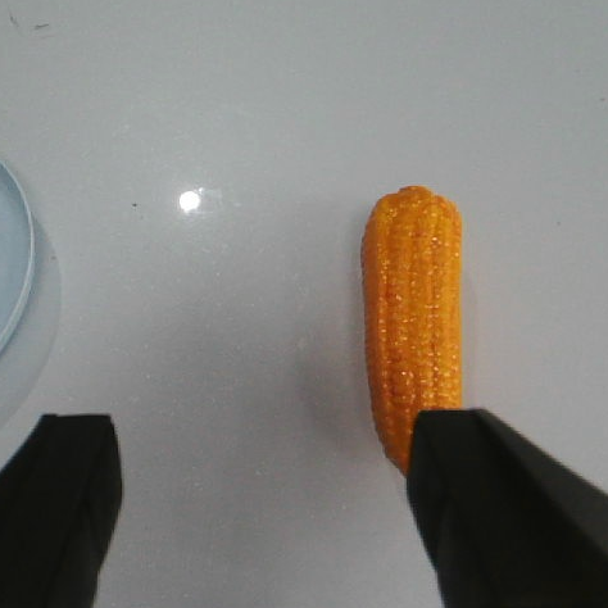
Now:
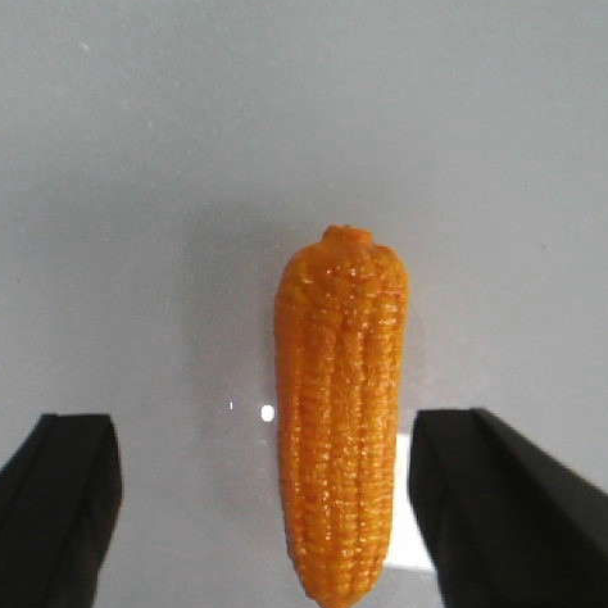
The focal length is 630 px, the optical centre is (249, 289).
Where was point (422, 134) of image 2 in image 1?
[463, 152]
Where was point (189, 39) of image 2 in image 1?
[297, 100]
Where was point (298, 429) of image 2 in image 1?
[383, 310]
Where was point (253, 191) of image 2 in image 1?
[341, 188]
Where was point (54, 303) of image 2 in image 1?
[190, 262]
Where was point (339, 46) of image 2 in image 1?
[400, 103]
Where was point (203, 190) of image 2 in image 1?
[304, 188]
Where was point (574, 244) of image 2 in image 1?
[584, 221]
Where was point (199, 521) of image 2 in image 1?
[296, 427]
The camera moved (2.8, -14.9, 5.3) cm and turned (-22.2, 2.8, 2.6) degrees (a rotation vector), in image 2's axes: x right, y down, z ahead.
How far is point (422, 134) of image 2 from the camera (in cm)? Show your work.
Same point in image 1: (463, 152)
Lens distortion: small
Without the rotation = (463, 152) rotated by (22.2, -2.8, -2.6) degrees = (452, -150)
Shift in y = -150 - 134 = -284 px
Pixels from centre = -150 - 289 = -439 px
Depth = (focal length · move down - pixels from centre · move ahead) / shift = (630 · (-14.9) - (-439) · 5.3) / (-284) = (-9387 - (-2326.7)) / (-284) = -7060.3 / (-284) = 24.9 cm
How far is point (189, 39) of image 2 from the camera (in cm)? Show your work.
Same point in image 1: (297, 100)
Lens distortion: small
Without the rotation = (297, 100) rotated by (22.2, -2.8, -2.6) degrees = (256, -220)
Shift in y = -220 - 39 = -259 px
Pixels from centre = -220 - 289 = -509 px
Depth = (focal length · move down - pixels from centre · move ahead) / shift = (630 · (-14.9) - (-509) · 5.3) / (-259) = (-9387 - (-2697.7)) / (-259) = -6689.3 / (-259) = 25.8 cm
